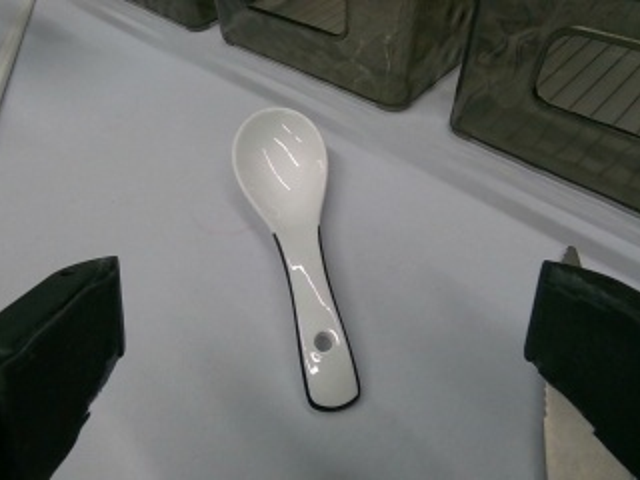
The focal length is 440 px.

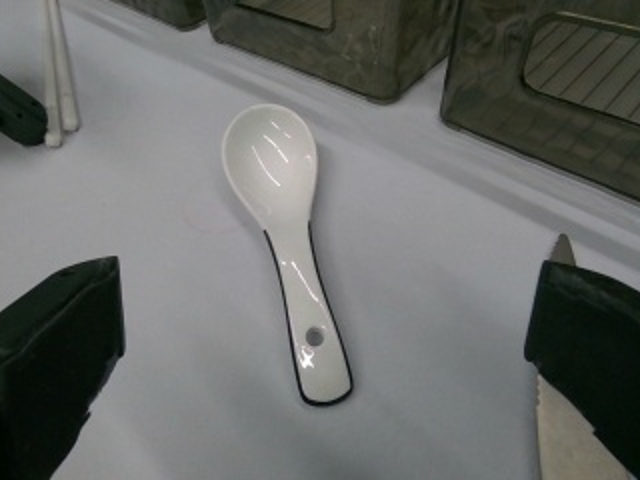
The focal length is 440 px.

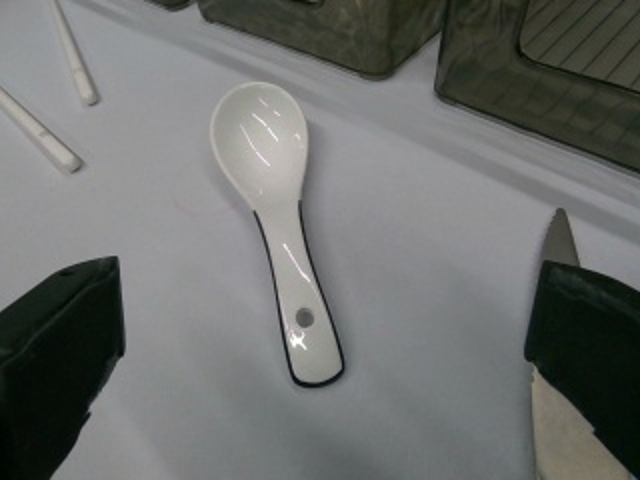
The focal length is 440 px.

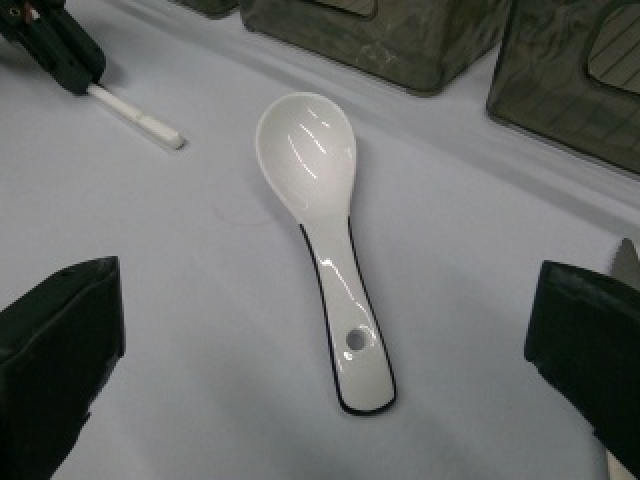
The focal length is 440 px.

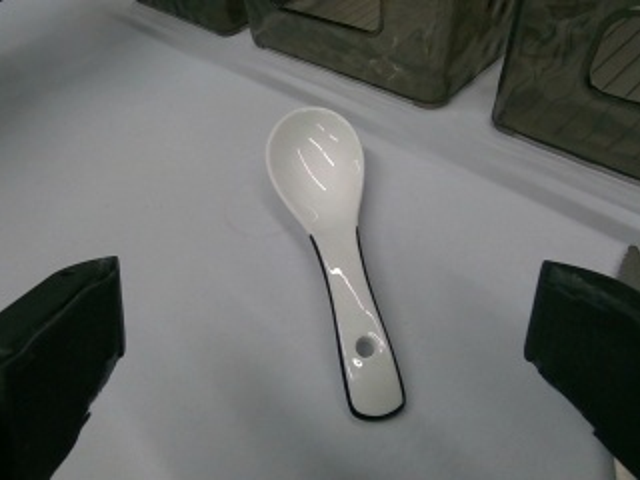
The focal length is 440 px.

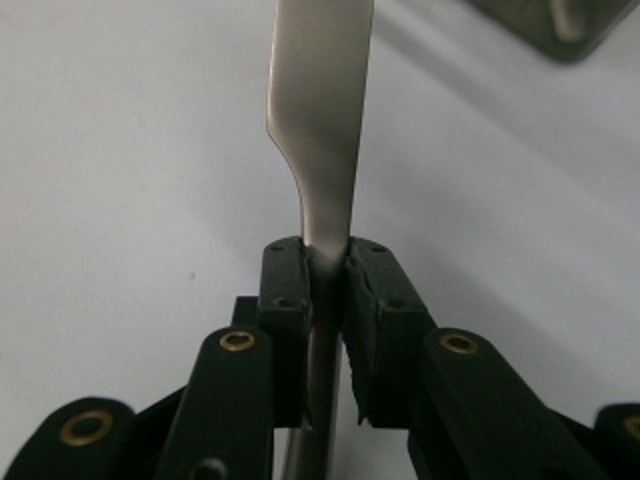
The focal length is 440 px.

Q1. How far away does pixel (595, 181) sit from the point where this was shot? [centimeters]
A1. 15.3

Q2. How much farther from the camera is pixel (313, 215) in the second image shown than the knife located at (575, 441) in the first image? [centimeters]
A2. 5.9

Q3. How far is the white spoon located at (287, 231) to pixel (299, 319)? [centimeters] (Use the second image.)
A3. 4.2

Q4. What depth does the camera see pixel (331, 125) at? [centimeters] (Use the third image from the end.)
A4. 19.7

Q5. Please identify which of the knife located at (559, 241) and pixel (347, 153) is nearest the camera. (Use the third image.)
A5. knife located at (559, 241)

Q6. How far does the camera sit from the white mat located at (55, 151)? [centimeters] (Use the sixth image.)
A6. 16.4

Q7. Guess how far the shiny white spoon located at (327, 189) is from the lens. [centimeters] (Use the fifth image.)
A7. 19.2

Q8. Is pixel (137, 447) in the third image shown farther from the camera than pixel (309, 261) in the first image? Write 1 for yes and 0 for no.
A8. 0

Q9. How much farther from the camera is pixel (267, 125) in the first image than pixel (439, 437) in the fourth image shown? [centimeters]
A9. 8.4

